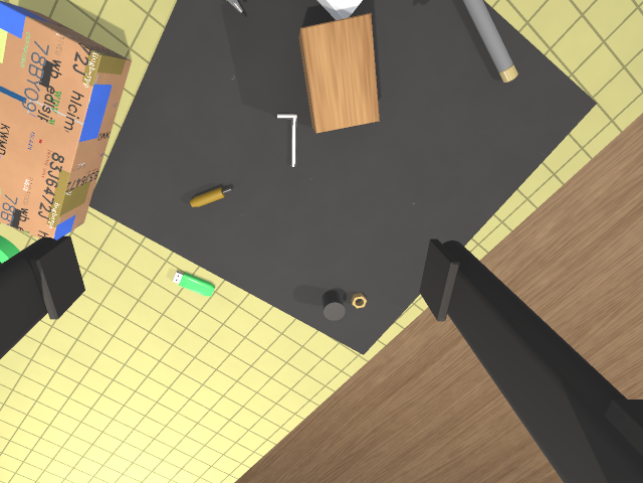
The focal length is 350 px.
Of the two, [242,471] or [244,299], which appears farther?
[242,471]

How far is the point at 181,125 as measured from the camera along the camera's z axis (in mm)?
343

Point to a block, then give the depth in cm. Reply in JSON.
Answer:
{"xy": [340, 72], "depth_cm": 29.1}

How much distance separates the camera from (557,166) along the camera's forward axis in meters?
0.401

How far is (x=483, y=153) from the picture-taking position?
386mm

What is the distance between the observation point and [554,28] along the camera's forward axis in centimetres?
34.7

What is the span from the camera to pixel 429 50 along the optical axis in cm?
34.1

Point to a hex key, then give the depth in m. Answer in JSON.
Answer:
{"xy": [292, 134], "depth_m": 0.354}

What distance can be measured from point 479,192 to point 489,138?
58 millimetres

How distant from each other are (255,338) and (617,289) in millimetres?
1592

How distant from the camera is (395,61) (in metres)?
0.342

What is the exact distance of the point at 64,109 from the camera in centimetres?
27.4

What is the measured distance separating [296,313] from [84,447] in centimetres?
41.6

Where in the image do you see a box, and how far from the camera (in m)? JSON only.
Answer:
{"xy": [39, 122], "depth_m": 0.276}

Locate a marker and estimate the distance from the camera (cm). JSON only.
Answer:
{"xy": [491, 39], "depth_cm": 33.2}

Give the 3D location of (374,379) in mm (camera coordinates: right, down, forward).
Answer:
(223, 610, 1556)

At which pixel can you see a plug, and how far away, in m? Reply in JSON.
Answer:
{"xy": [210, 196], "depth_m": 0.363}

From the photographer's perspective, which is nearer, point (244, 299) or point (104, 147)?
point (104, 147)

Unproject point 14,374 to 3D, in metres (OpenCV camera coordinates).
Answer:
(-0.431, 0.187, 0.447)

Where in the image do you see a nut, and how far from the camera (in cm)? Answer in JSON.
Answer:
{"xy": [361, 303], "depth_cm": 44.2}

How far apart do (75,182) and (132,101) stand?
9.7 cm

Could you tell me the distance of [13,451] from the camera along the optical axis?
19.81 inches

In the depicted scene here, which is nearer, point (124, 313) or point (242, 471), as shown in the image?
point (124, 313)
